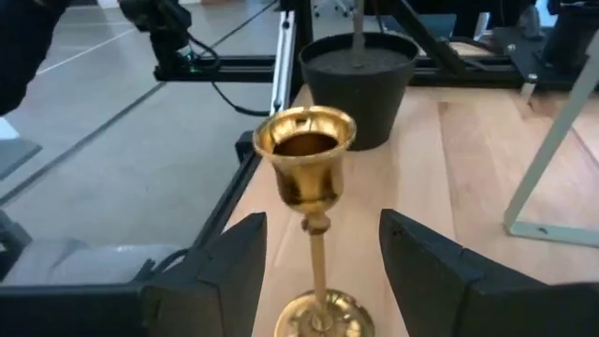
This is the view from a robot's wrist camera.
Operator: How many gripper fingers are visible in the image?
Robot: Two gripper fingers.
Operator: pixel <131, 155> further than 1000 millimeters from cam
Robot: yes
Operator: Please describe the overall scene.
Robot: A shiny gold-coloured goblet with a thin stem and a round base stands on a light wooden surface between two dark gripper fingers. Behind it is a black pot, along with dark metal framing and cables. A grey floor is visible to the left.
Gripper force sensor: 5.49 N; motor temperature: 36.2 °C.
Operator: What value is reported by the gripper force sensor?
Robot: The gripper force sensor reports 5.49 N.
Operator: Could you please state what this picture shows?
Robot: The picture shows a gold-coloured, stemmed goblet on a wooden surface between the fingers of a dark gripper, with a black pot behind it.
